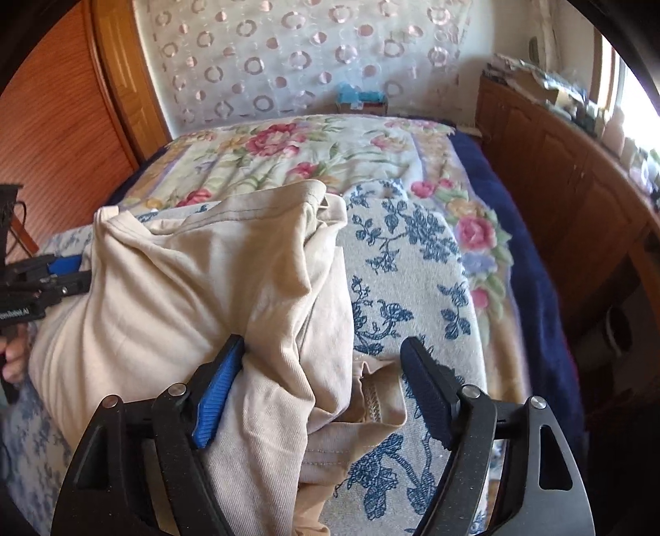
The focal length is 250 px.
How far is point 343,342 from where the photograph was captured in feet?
0.325

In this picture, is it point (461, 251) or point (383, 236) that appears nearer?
point (383, 236)

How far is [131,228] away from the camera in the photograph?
0.148 metres

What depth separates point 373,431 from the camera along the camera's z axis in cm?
8.7

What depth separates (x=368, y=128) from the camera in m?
0.901

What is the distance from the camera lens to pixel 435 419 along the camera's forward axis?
0.225ft

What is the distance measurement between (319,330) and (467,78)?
1949 mm

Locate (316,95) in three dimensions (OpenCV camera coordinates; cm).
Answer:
(-4.1, -122.4, 145.4)

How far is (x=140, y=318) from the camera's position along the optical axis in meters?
0.110

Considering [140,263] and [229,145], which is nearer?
[140,263]

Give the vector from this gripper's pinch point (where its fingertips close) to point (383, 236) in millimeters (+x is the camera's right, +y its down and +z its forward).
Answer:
(41, -61, 40)

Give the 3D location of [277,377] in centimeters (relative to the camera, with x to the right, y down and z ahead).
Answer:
(-1.7, 3.9, 8.9)

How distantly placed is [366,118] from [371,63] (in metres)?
0.720

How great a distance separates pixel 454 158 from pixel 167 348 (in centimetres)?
93.8

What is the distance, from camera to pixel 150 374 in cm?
9.5

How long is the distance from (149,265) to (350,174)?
2.185 feet

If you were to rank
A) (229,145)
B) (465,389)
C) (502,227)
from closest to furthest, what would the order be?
(465,389) → (502,227) → (229,145)

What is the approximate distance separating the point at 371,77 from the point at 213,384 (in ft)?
6.042

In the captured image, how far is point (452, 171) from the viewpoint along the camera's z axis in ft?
2.236

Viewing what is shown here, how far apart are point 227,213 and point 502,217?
2.222ft

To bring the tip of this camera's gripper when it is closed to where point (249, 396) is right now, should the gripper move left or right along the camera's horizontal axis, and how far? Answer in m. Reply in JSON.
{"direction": "left", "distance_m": 0.028}

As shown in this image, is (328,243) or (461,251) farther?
(461,251)

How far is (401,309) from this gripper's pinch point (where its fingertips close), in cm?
4.6

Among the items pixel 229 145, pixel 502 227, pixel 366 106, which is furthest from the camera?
pixel 366 106

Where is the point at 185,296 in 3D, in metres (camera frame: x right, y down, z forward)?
(-0.070, 0.012, 0.117)

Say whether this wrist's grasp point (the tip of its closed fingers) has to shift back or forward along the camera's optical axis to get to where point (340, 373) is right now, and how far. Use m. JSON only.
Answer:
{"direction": "back", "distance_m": 0.037}

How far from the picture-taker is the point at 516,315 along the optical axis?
1.234 ft
